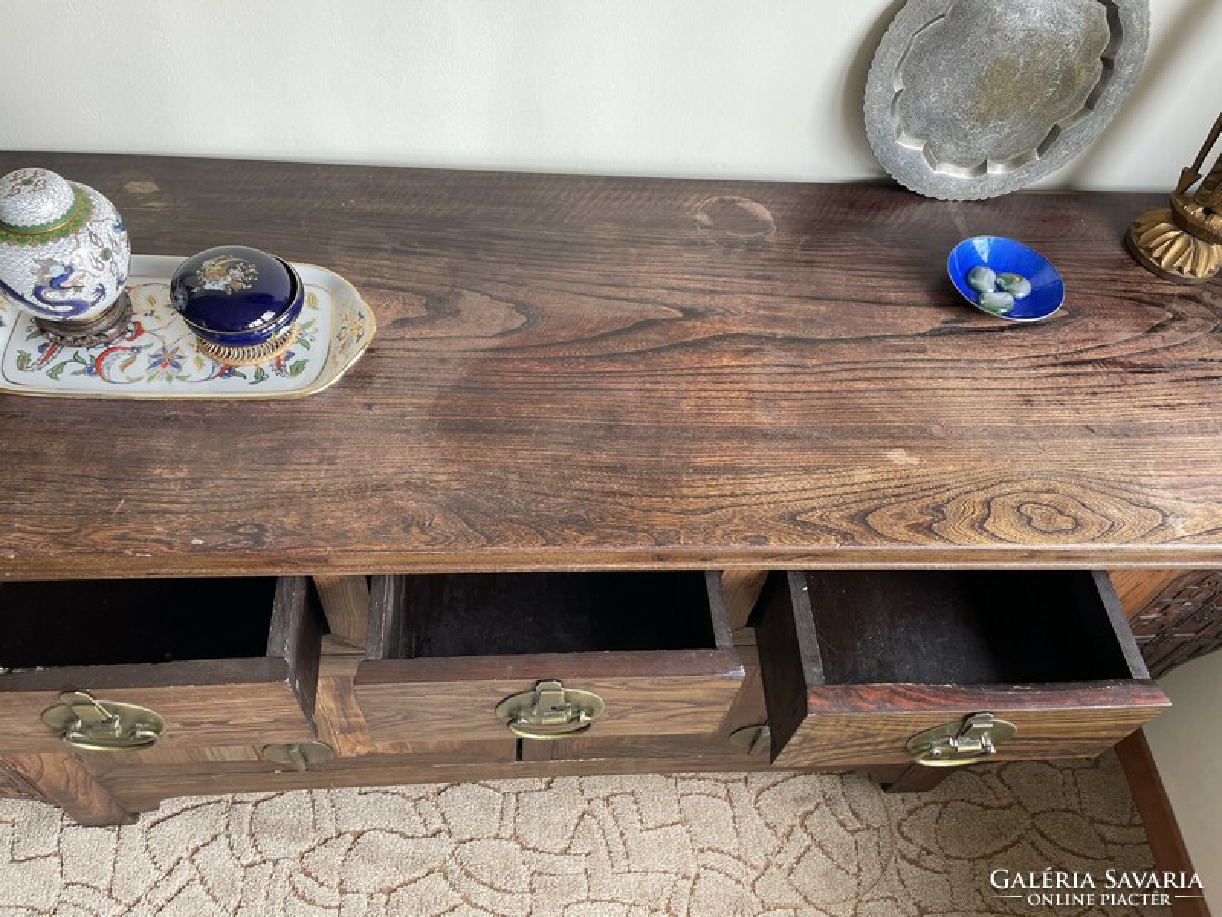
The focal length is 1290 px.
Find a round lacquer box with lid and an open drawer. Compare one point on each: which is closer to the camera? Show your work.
Round lacquer box with lid: pixel (239, 303), depth ~ 117.6 cm
Open drawer: pixel (946, 665), depth ~ 140.9 cm
Comparison: 117.6 < 140.9
Closer: round lacquer box with lid
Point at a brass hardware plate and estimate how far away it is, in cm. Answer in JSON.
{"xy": [103, 723], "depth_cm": 120.5}
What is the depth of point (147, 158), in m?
1.38
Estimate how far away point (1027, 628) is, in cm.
141.8
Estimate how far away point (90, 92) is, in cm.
131.2
